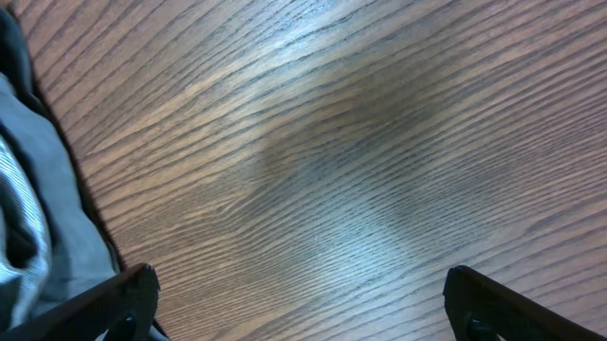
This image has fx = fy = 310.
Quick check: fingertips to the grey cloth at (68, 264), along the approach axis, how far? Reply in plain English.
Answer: Projected onto the approach axis, the distance from the fingertips to the grey cloth at (68, 264) comes to 11.0 centimeters.
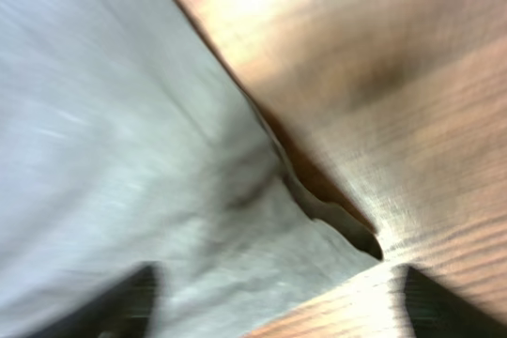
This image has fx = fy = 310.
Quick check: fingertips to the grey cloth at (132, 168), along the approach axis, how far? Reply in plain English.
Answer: Projected onto the approach axis, the distance from the fingertips to the grey cloth at (132, 168) comes to 8.4 centimeters.
